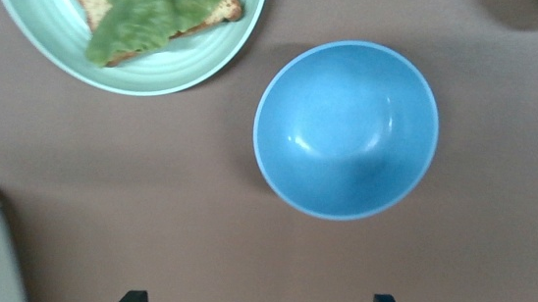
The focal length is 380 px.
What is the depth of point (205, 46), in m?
0.305
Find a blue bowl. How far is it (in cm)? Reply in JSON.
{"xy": [346, 126], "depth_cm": 32.4}
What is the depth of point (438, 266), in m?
0.381
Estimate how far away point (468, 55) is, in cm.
31.1
